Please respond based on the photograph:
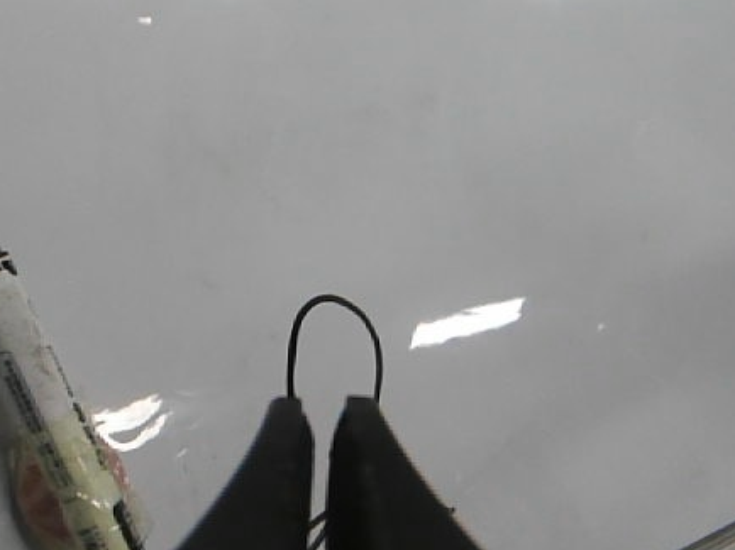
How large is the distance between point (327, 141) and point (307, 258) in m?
0.046

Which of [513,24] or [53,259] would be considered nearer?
[53,259]

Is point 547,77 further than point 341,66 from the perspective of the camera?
Yes

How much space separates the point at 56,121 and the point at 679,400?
1.043 feet

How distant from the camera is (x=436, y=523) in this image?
3.23 inches

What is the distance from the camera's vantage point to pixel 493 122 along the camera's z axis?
1.197ft

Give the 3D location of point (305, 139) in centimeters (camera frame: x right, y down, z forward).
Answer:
(-2.3, -5.1, 30.6)

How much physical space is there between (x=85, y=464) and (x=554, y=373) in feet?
0.702

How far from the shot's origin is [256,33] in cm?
29.7

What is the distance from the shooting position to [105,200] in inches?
10.22

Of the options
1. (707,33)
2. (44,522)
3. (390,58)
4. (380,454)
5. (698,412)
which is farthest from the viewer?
(707,33)

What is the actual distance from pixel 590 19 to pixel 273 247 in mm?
218

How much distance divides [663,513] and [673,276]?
11.3 centimetres

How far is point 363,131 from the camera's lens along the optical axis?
1.058 ft

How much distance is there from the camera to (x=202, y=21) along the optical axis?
28.5 cm

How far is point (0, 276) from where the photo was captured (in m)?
0.218

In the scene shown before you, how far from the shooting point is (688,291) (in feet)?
1.425

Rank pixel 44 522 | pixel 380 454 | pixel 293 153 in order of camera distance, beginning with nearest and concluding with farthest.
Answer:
pixel 380 454 < pixel 44 522 < pixel 293 153

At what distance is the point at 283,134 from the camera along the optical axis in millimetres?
301

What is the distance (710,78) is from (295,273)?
0.962ft

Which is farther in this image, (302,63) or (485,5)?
(485,5)

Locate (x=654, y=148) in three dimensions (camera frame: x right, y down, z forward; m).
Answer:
(0.146, -0.065, 0.430)

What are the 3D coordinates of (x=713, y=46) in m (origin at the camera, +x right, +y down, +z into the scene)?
(0.193, -0.128, 0.471)
